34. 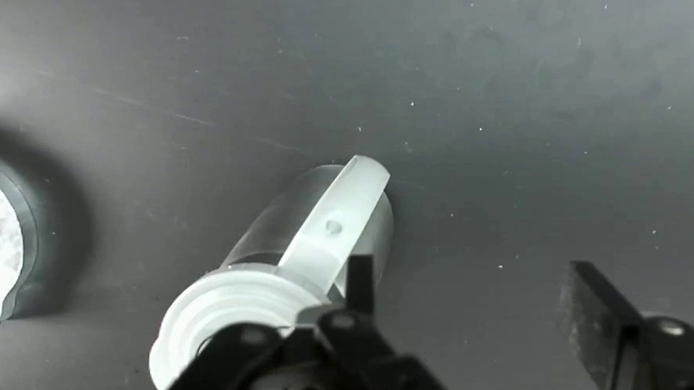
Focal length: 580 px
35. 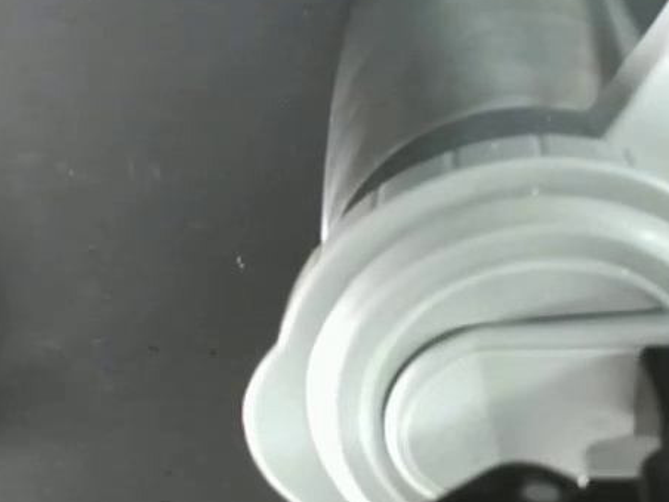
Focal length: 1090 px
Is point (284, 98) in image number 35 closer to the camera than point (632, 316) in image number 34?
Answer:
no
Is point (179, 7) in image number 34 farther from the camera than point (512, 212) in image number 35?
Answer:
yes
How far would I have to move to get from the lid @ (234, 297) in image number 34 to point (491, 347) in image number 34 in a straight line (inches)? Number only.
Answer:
12.3
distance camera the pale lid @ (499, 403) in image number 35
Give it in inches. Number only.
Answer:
6.6
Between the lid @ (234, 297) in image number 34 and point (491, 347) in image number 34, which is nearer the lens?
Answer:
lid @ (234, 297) in image number 34
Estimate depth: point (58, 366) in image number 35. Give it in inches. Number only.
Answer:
18.3
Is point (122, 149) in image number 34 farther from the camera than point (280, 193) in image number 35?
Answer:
yes
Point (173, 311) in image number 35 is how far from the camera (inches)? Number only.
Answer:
17.6
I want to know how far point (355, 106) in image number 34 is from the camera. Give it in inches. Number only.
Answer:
17.8
